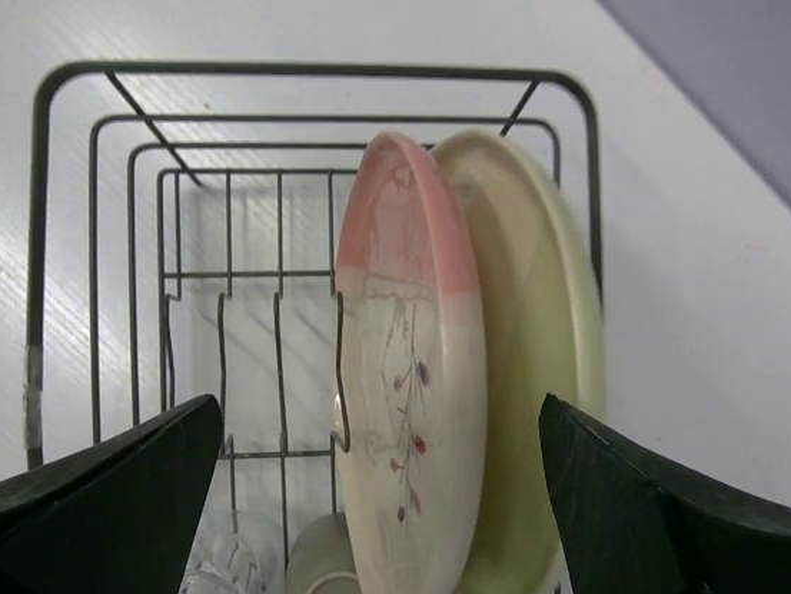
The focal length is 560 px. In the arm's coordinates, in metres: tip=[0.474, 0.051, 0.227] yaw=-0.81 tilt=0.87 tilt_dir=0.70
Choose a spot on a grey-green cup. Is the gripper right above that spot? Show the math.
Grey-green cup: pixel (332, 587)
Where the gripper would land: (370, 379)
Offset right in the picture ≈ -0.019 m
Offset up in the picture ≈ -0.110 m
Picture right, in the arm's axes = (cos(yaw), sin(yaw)) = (cos(-0.81), sin(-0.81)) = (0.689, -0.724)
Picture up, in the arm's axes = (-sin(yaw), cos(yaw)) = (0.724, 0.689)
Move = offset right · picture right + offset up · picture up = -0.019 · (0.689, -0.724) + (-0.110) · (0.724, 0.689) = (-0.093, -0.062) m
New position = tip + move = (0.474, 0.051) + (-0.093, -0.062) = (0.381, -0.011) m
Distance to move = √((-0.093)² + (-0.062)²) = 0.112 m
Lined up (within 0.02 m)? 0.112 ≥ 0.02, so no
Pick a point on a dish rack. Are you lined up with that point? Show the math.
Dish rack: pixel (316, 67)
Where the gripper would land: (370, 379)
Offset right in the picture ≈ -0.025 m
Offset up in the picture ≈ 0.138 m
Picture right, in the arm's axes = (cos(yaw), sin(yaw)) = (cos(-0.81), sin(-0.81)) = (0.689, -0.724)
Picture up, in the arm's axes = (-sin(yaw), cos(yaw)) = (0.724, 0.689)
Move = offset right · picture right + offset up · picture up = -0.025 · (0.689, -0.724) + 0.138 · (0.724, 0.689) = (0.083, 0.113) m
New position = tip + move = (0.474, 0.051) + (0.083, 0.113) = (0.557, 0.164) m
Distance to move = √(0.083² + 0.113²) = 0.140 m
Lined up (within 0.02 m)? 0.140 ≥ 0.02, so no
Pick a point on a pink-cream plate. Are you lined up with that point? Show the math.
Pink-cream plate: pixel (408, 415)
Where the gripper would land: (370, 379)
Offset right in the picture ≈ 0.013 m
Offset up in the picture ≈ -0.011 m
Picture right, in the arm's axes = (cos(yaw), sin(yaw)) = (cos(-0.81), sin(-0.81)) = (0.689, -0.724)
Picture up, in the arm's axes = (-sin(yaw), cos(yaw)) = (0.724, 0.689)
Move = offset right · picture right + offset up · picture up = 0.013 · (0.689, -0.724) + (-0.011) · (0.724, 0.689) = (0.001, -0.017) m
New position = tip + move = (0.474, 0.051) + (0.001, -0.017) = (0.475, 0.034) m
Distance to move = √(0.001² + (-0.017)²) = 0.017 m
Lined up (within 0.02 m)? 0.017 < 0.02, so yes
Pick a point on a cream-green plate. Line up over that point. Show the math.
Cream-green plate: pixel (542, 359)
Where the gripper would land: (370, 379)
Offset right in the picture ≈ 0.053 m
Offset up in the picture ≈ 0.012 m
Picture right, in the arm's axes = (cos(yaw), sin(yaw)) = (cos(-0.81), sin(-0.81)) = (0.689, -0.724)
Picture up, in the arm's axes = (-sin(yaw), cos(yaw)) = (0.724, 0.689)
Move = offset right · picture right + offset up · picture up = 0.053 · (0.689, -0.724) + 0.012 · (0.724, 0.689) = (0.045, -0.030) m
New position = tip + move = (0.474, 0.051) + (0.045, -0.030) = (0.519, 0.021) m
Distance to move = √(0.045² + (-0.030)²) = 0.054 m
Lined up to begin with (within 0.02 m)? 0.054 ≥ 0.02, so no
